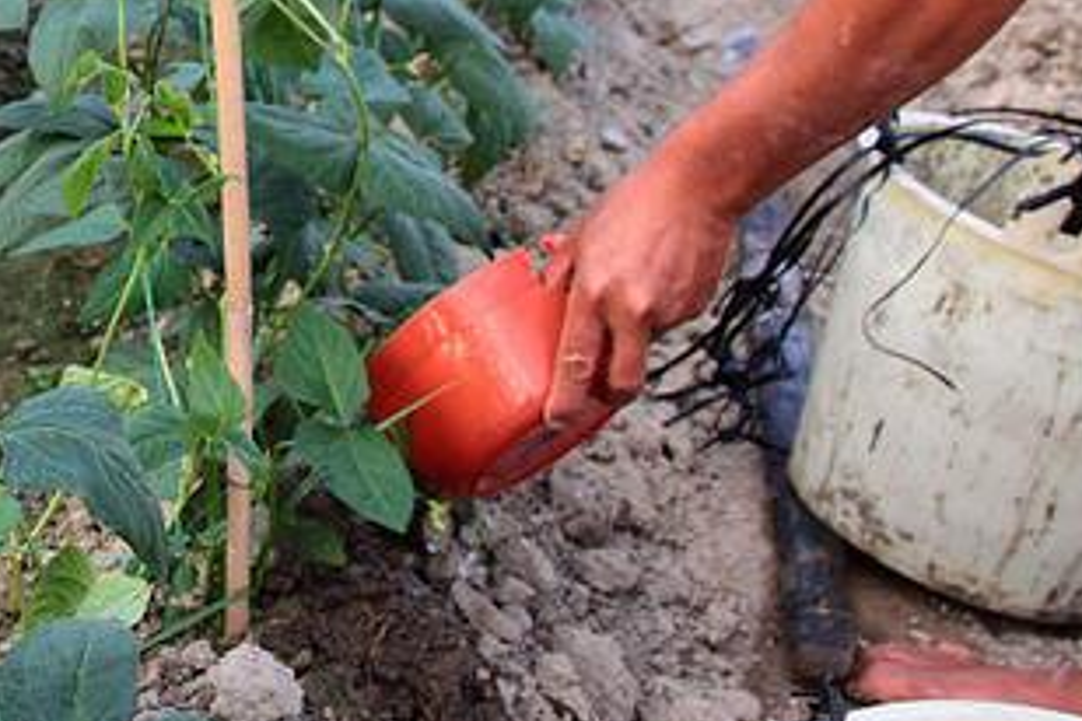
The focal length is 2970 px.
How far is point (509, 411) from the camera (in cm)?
169.5
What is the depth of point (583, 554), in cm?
210.8
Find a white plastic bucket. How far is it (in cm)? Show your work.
Pixel: (1003, 379)
Edge pixels: (975, 603), (1045, 155)
Apparent span = √((1045 − 975)² + (603 − 155)²) = 453 px
Real span ≈ 31.9 cm
Distance from the camera = focal length × real span ÷ apparent span = 2970 × 31.9 ÷ 453 = 209.1 cm
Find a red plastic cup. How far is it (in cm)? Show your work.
Pixel: (477, 383)
Edge pixels: (456, 495), (502, 257)
Apparent span = √((502 − 456)² + (495 − 257)²) = 242 px
Real span ≈ 14.0 cm
Distance from the camera = focal length × real span ÷ apparent span = 2970 × 14.0 ÷ 242 = 171.8 cm
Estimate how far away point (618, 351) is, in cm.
165.7
